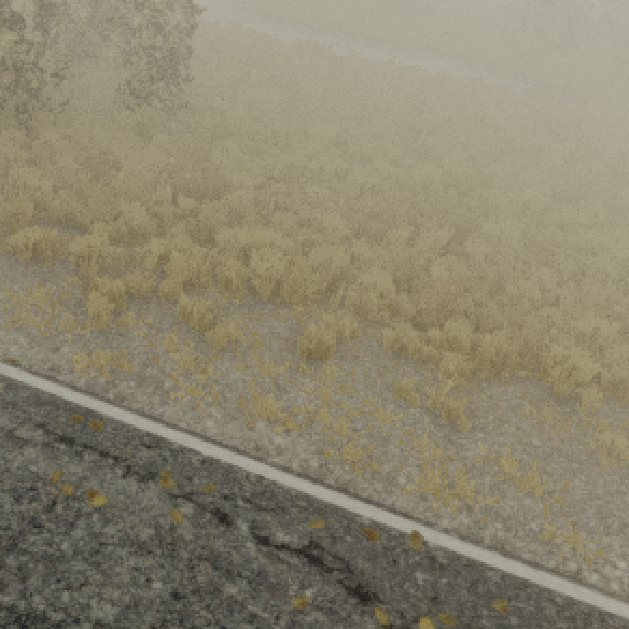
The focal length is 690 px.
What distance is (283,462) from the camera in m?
6.96

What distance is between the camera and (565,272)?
1138 cm

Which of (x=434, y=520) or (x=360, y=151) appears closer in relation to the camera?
(x=434, y=520)

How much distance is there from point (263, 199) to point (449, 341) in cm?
478

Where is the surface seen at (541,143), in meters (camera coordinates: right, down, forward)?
(5.57, -4.34, 17.75)

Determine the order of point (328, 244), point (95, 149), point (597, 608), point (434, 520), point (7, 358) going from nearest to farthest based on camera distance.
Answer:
point (597, 608), point (434, 520), point (7, 358), point (328, 244), point (95, 149)

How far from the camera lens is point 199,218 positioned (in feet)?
35.4

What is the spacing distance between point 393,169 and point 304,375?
7.18 metres

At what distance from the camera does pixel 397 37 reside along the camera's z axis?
94.1 feet

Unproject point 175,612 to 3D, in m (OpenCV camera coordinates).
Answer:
(-1.06, 2.20, 5.16)

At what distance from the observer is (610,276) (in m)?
11.0

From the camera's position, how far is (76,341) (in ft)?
26.2

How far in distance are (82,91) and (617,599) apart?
15121mm

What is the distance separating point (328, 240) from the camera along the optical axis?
1102 centimetres

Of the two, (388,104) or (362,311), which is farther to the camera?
(388,104)

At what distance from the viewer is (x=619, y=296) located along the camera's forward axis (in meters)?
11.1

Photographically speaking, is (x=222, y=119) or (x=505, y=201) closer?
(x=505, y=201)

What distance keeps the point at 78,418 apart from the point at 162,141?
850 cm

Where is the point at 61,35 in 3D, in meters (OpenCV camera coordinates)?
(-6.47, -7.12, 16.55)

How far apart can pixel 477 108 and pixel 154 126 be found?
31.6ft

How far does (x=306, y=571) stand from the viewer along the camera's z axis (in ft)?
18.9

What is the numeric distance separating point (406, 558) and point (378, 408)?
2.17 metres

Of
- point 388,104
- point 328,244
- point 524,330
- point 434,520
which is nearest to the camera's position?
point 434,520
